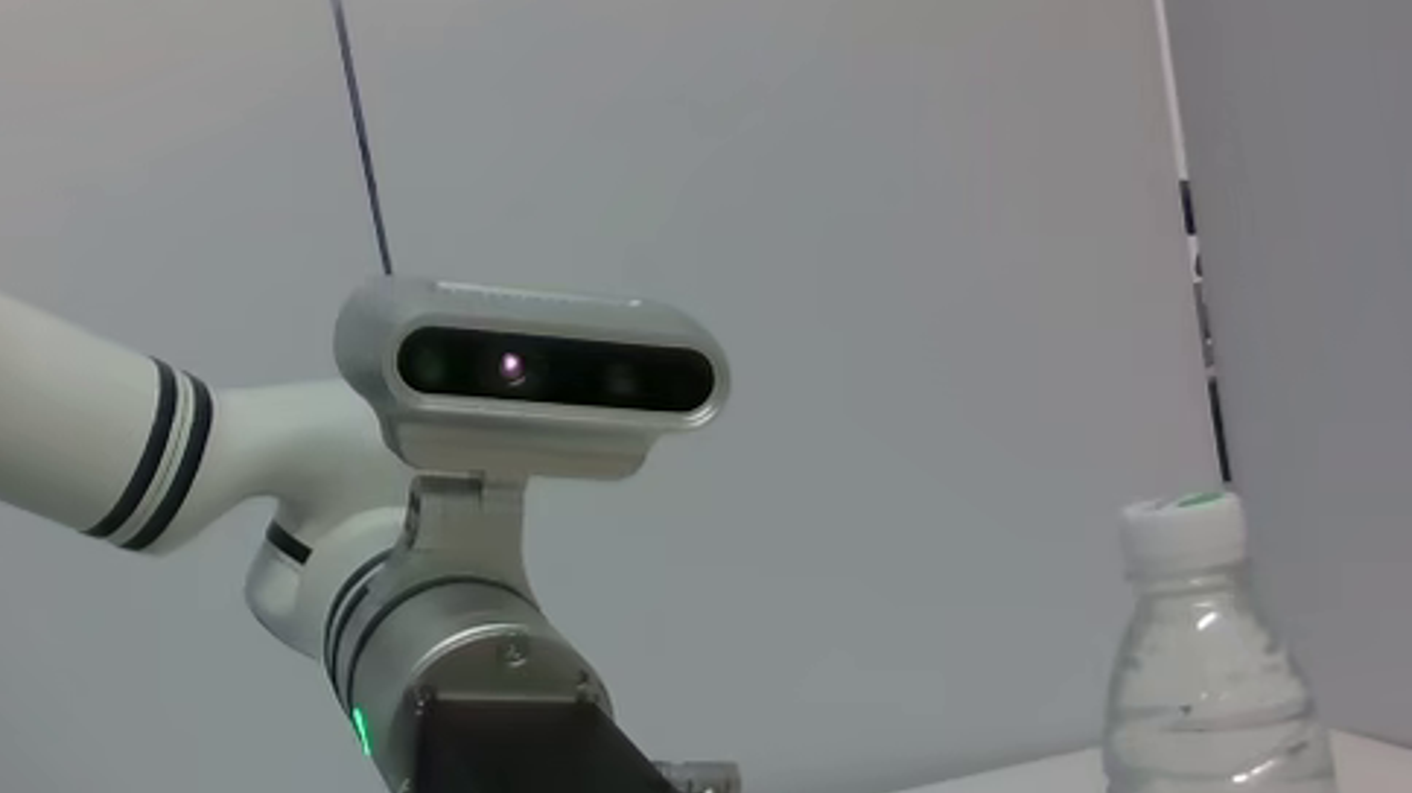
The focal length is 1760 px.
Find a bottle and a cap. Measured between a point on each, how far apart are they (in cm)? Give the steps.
Bottle: pixel (1220, 765), depth ≈ 47.6 cm
Cap: pixel (1174, 534), depth ≈ 47.9 cm
Offset in the image plane ≈ 6.3 cm
Depth offset = 47.9 - 47.6 = 0.3 cm
Distance = sqrt(offset in the image plane^2 + depth offset^2) = sqrt(6.3^2 + 0.3^2) = 6.3 cm
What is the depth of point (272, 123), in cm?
86.3
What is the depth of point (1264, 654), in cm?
48.3
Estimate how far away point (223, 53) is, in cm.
85.7
